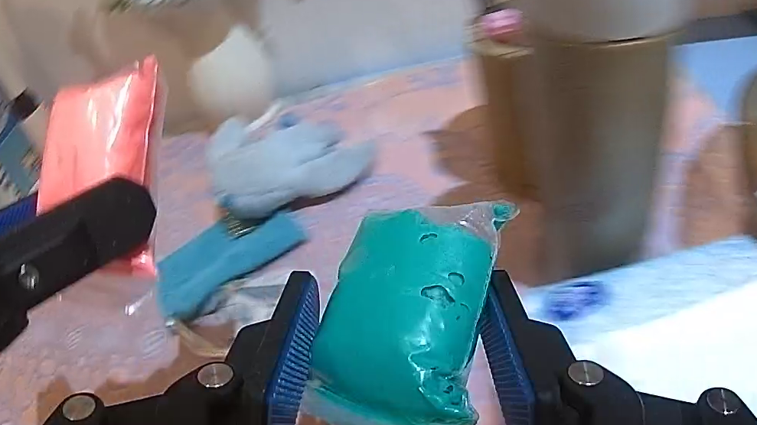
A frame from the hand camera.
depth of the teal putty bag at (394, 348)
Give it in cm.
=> 9.2
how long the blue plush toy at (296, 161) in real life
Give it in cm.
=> 13.0
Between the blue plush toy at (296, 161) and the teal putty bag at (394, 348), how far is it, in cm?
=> 29.4
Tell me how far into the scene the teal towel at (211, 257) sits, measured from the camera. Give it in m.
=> 0.355
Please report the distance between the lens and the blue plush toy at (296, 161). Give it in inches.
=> 14.7
